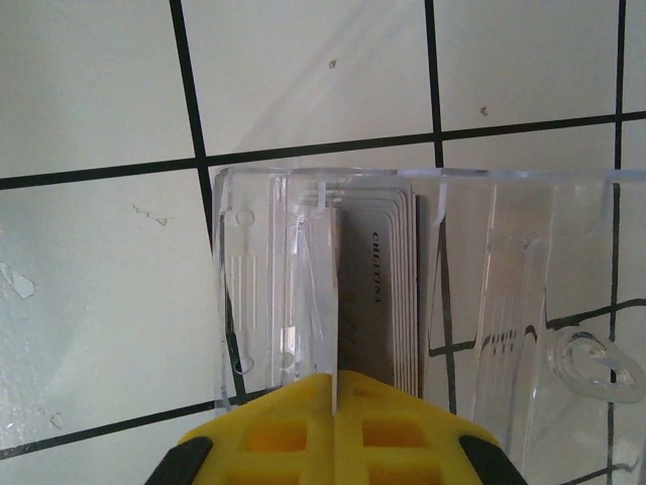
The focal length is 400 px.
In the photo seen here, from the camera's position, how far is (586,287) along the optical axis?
8.13 inches

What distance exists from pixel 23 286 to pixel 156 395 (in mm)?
64

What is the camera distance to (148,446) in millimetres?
163

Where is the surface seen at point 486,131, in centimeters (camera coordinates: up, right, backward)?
(5.2, 7.3, -17.8)

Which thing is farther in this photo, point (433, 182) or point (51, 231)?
point (433, 182)

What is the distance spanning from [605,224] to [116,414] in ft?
0.805

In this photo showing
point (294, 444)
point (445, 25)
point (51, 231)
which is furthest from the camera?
point (445, 25)

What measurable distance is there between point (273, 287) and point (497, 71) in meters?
0.136

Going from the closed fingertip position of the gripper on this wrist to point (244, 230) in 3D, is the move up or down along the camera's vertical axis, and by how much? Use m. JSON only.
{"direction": "up", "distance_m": 0.041}

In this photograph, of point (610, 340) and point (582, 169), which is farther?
point (610, 340)

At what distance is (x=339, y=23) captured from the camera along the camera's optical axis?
15.5 centimetres

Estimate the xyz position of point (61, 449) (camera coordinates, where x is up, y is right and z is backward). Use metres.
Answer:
(-0.079, -0.103, -0.155)

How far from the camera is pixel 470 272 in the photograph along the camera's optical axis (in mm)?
188

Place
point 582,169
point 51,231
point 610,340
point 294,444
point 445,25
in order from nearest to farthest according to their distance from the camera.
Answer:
point 294,444 → point 51,231 → point 445,25 → point 582,169 → point 610,340

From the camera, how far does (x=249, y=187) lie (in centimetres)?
15.7

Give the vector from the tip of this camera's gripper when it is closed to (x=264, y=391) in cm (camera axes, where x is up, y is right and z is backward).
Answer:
(-2.8, -2.7, -7.8)

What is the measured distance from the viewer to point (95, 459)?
6.26 inches

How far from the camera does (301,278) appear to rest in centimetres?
16.6

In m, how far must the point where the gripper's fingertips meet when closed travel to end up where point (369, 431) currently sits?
0.024

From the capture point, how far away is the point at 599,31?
0.605 feet

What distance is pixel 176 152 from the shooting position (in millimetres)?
148

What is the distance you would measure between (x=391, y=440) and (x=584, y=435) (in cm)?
21.6

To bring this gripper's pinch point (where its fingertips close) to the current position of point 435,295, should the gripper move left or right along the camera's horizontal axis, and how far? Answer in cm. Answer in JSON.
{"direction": "right", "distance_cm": 5.1}

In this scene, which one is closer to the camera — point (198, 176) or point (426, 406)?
point (426, 406)

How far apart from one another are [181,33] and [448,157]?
0.386 feet

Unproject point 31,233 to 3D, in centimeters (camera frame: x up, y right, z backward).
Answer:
(0.5, -10.4, -14.1)

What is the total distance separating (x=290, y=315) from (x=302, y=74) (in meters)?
0.097
